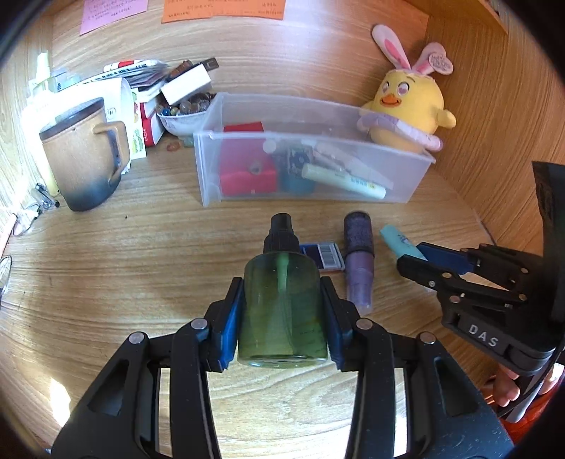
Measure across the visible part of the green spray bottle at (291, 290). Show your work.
Physical size ≈ 3.5 cm
Edge pixels: (244, 289), (320, 291)
Size in pixels = sqrt((320 - 244)^2 + (291 - 289)^2) = 76 px
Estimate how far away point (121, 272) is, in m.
0.14
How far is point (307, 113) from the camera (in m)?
0.29
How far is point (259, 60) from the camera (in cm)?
29.6
